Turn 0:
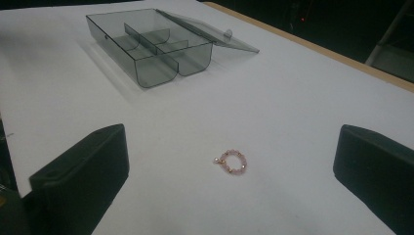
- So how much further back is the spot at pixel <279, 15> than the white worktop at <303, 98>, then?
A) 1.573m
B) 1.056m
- A
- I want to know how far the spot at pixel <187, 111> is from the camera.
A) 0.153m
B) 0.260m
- B
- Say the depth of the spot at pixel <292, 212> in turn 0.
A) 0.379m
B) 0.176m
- B
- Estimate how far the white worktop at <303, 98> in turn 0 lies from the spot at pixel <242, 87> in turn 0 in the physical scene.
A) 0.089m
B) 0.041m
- A
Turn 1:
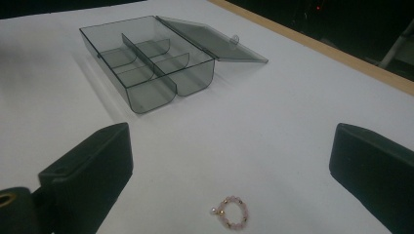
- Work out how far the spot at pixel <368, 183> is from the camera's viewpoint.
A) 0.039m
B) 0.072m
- B
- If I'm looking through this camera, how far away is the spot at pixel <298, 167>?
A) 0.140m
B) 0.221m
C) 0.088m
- B
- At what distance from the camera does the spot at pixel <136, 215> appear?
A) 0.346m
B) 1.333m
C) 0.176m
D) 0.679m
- C
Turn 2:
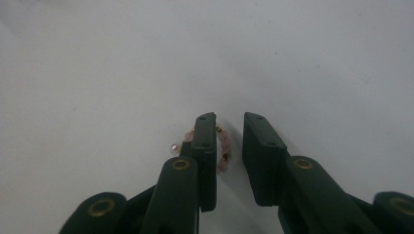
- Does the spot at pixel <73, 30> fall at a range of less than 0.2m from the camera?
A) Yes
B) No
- A
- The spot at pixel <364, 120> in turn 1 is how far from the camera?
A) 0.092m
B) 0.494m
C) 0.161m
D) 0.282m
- D
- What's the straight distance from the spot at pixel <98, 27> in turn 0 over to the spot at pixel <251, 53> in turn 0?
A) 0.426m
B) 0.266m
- B
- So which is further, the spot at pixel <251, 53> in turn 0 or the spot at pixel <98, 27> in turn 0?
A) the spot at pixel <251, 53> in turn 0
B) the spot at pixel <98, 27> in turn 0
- A
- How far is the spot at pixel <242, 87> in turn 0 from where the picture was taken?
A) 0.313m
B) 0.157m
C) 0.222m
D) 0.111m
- A
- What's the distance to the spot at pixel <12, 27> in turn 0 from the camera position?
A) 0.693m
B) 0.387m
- B
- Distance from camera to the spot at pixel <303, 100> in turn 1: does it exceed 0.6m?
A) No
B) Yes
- A
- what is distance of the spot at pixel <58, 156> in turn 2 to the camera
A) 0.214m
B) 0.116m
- B
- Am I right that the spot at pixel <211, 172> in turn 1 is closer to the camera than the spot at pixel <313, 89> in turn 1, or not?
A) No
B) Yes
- B
